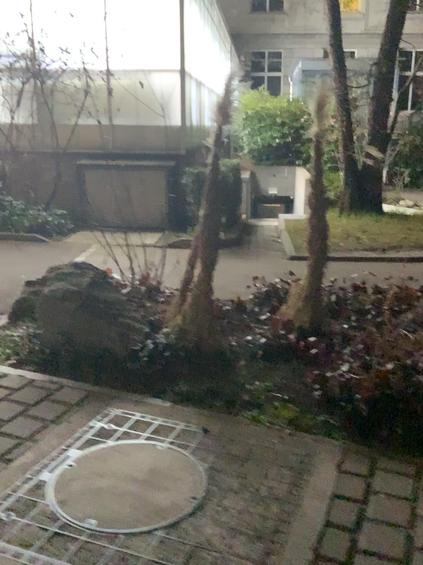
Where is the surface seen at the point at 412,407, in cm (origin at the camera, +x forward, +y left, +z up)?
(309, -107, -66)

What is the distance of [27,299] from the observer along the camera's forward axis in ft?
14.7

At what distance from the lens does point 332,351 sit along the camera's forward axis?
3525 mm

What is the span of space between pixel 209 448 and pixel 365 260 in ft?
8.42

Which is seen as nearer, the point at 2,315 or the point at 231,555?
the point at 231,555

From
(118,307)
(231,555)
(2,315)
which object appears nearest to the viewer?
(231,555)

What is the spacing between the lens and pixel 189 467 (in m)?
2.66

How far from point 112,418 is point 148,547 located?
1011 millimetres

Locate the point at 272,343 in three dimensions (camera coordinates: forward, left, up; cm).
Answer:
(402, -42, -42)

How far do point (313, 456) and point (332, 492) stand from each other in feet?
0.91

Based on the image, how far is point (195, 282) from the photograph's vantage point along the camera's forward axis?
3.70 metres

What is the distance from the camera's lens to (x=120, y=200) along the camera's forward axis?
461 centimetres

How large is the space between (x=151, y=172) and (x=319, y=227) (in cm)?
147

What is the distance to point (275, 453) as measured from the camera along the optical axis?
9.22 feet

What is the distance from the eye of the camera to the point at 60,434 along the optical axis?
290cm

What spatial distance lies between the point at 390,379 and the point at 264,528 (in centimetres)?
128

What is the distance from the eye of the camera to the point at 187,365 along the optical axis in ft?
12.1

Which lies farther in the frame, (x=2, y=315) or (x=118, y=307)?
(x=2, y=315)

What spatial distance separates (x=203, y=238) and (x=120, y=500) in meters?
1.71

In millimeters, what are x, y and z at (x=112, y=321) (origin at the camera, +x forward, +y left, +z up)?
(3785, 634, -249)

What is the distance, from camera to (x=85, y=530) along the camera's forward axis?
222 cm

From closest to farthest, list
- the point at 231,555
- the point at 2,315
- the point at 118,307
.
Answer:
1. the point at 231,555
2. the point at 118,307
3. the point at 2,315
